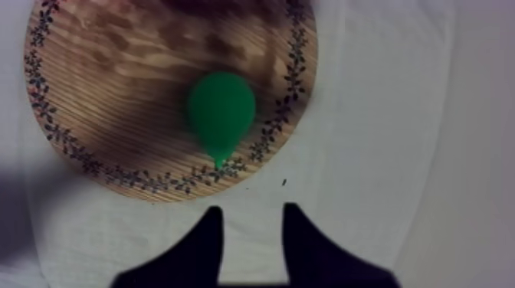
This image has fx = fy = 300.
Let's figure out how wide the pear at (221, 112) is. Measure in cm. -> About 6.1 cm, judging by the image.
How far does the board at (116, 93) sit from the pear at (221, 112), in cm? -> That's roughly 11.0 cm.
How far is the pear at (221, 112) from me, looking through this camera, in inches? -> Estimated at 9.6 in.
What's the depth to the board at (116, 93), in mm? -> That's 257 mm.
